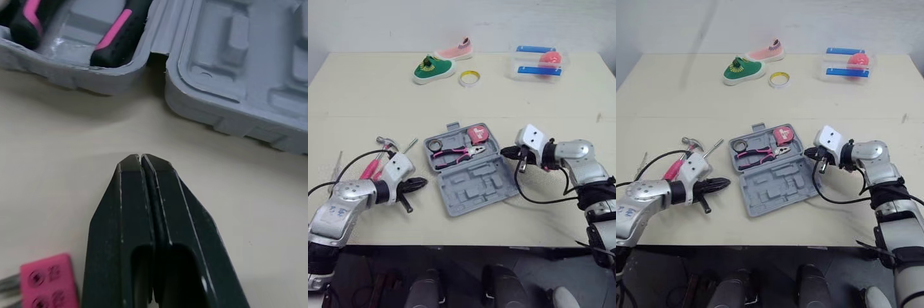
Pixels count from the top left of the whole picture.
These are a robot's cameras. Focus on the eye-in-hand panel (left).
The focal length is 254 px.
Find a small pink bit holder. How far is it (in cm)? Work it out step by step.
Position in the image: (49, 282)
Opposite edges: (20, 287), (74, 280)
Span in the image = sqrt((74 - 20)^2 + (287 - 280)^2) = 54 px
Actual span ≈ 1.7 cm
Distance = focal length * actual span / span in the image = 254 * 1.7 / 54 = 8.0 cm
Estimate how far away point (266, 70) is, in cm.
11.2
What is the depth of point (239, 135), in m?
0.11
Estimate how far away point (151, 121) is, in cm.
11.2
